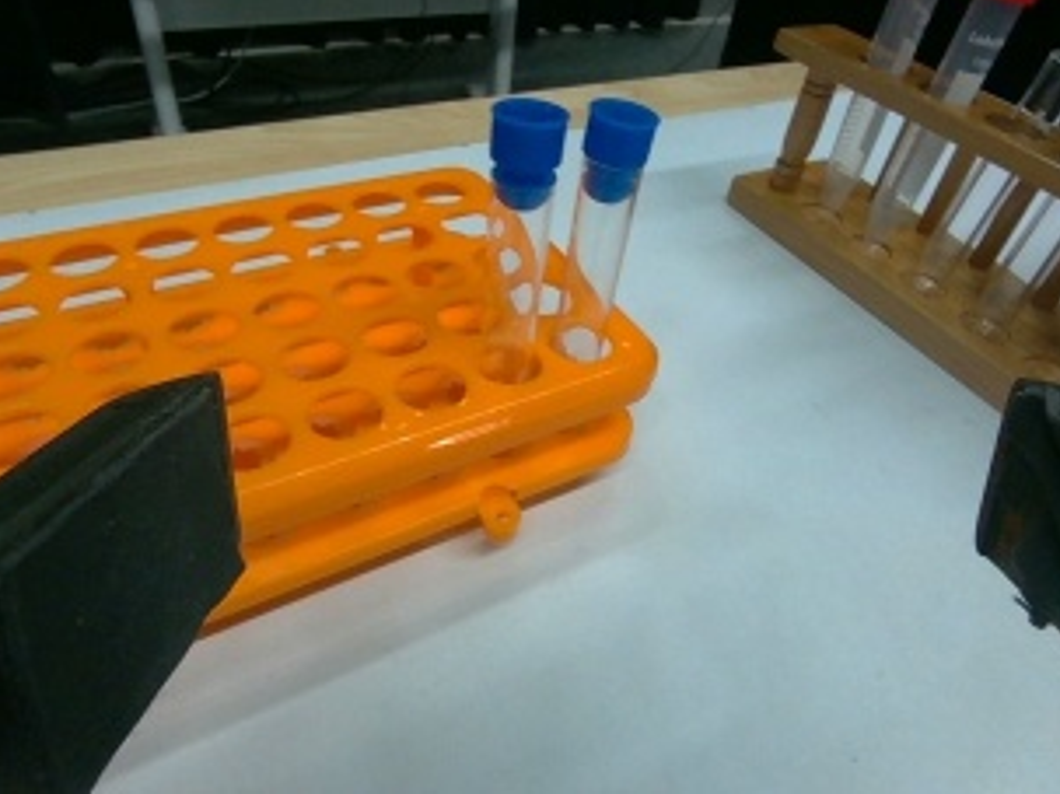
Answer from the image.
**Question:** Which one is more in the foreground, the orange plastic rack or the blue cap at pixel (526,141)?
1. the blue cap
2. the orange plastic rack
**Answer:** 1. the blue cap

**Question:** Next: overall length of the blue cap at pixel (526,141).
1. 2.3 cm
2. 1.1 cm
3. 0.5 cm
4. 0.2 cm
**Answer:** 1. 2.3 cm

**Question:** What's the blue cap at pixel (526,141)'s width?
1. 1.5 cm
2. 3.1 cm
**Answer:** 1. 1.5 cm

